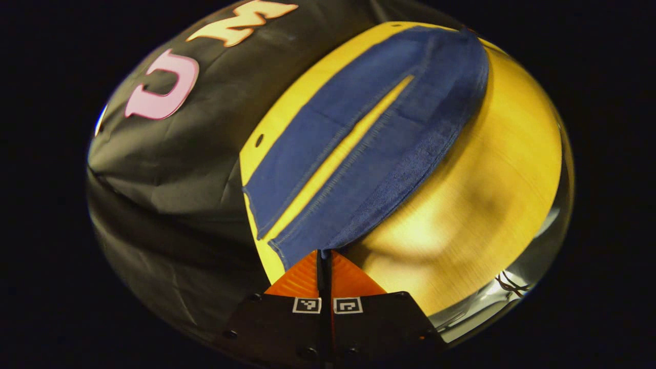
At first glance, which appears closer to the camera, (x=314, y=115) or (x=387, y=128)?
(x=387, y=128)

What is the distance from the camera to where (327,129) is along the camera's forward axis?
289 millimetres

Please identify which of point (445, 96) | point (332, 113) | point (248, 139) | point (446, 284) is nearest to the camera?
point (446, 284)

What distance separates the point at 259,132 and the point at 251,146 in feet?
0.210

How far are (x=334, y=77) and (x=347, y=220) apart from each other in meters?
0.406

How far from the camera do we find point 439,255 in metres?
0.122

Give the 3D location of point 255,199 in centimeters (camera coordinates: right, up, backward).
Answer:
(-17.7, -3.5, -38.0)

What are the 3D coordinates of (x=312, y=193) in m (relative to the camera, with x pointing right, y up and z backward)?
(-0.023, -0.011, -0.264)

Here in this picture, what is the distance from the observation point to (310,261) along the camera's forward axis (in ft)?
0.384

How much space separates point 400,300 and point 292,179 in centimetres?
28.4

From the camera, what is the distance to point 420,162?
0.524 ft

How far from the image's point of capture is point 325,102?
324 mm

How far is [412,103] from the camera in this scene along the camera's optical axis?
0.185 metres

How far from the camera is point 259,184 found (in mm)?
391

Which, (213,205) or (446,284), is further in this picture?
(213,205)

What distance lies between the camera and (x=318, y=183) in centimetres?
26.4

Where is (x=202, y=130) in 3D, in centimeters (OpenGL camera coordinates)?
(-46.2, 24.0, -44.3)

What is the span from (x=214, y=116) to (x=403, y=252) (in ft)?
2.239

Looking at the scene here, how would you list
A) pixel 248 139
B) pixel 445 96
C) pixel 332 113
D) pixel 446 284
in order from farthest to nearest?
pixel 248 139 → pixel 332 113 → pixel 445 96 → pixel 446 284

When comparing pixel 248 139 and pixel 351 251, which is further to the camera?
pixel 248 139

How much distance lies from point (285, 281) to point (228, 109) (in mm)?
638

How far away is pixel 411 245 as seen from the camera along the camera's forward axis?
145 mm

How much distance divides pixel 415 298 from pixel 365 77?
0.431 metres
